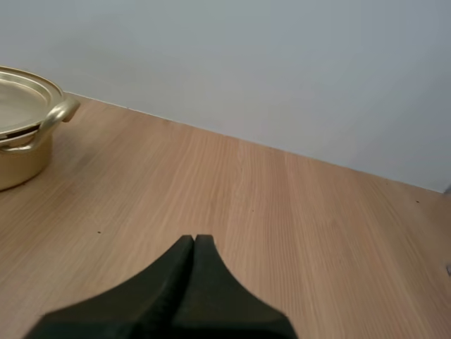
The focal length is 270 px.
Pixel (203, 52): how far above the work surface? 0.123 m
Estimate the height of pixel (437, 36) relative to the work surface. 0.228 m
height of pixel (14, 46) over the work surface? 0.052 m
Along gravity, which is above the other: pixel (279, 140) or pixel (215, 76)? Pixel (215, 76)
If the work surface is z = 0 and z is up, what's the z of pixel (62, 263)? 0.000 m
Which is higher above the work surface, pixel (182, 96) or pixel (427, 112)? Pixel (427, 112)
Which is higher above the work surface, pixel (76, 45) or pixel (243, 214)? Pixel (76, 45)
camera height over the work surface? 0.219 m
